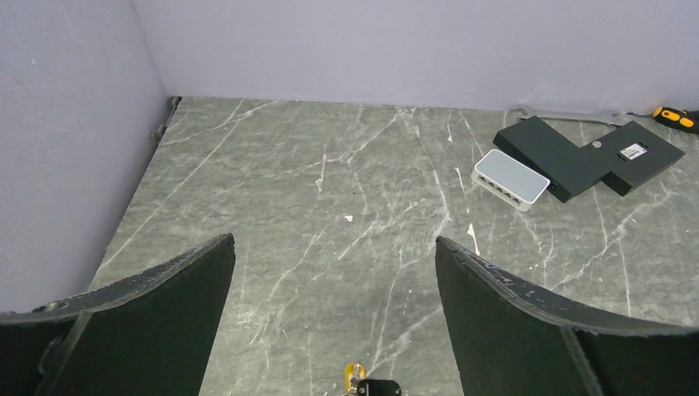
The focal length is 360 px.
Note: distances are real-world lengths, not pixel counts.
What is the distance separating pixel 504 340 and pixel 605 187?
63.4 centimetres

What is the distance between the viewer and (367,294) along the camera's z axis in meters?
0.450

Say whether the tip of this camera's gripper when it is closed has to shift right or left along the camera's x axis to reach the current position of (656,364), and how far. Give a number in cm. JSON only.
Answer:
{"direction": "right", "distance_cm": 4.7}

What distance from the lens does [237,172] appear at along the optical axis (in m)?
0.565

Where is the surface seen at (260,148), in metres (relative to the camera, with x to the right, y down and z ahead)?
(-0.149, -0.087, 0.600)

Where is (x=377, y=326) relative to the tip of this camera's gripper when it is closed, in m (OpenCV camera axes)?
(0.041, 0.133, 0.277)

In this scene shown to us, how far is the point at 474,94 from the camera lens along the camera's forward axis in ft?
2.230

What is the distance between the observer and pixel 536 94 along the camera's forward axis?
0.677 m

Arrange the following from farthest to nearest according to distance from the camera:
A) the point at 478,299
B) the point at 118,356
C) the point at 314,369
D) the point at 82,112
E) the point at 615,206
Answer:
the point at 615,206 → the point at 82,112 → the point at 314,369 → the point at 478,299 → the point at 118,356

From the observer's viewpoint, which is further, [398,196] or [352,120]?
[352,120]

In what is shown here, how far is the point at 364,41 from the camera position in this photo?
1.986 feet

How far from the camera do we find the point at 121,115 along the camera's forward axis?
545 mm

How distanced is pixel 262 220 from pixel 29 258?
0.855 ft

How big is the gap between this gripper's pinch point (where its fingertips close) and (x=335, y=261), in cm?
33.5

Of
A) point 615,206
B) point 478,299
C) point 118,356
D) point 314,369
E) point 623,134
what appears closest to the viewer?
point 118,356

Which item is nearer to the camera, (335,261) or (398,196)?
(335,261)

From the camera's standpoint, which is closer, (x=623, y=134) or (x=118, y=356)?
(x=118, y=356)

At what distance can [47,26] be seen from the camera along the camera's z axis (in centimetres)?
40.2

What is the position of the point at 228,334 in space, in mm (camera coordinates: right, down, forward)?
(-140, 156, 412)

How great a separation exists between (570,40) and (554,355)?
0.701 metres

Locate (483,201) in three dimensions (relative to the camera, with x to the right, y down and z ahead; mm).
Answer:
(209, 2, 550)

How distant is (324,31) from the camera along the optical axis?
0.594 m

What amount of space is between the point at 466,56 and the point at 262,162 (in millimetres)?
398

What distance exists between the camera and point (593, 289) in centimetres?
46.8

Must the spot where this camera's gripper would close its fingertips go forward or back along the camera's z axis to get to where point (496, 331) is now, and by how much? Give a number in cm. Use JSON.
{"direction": "back", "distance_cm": 6.2}

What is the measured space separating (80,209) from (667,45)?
946 millimetres

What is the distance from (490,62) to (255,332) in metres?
0.580
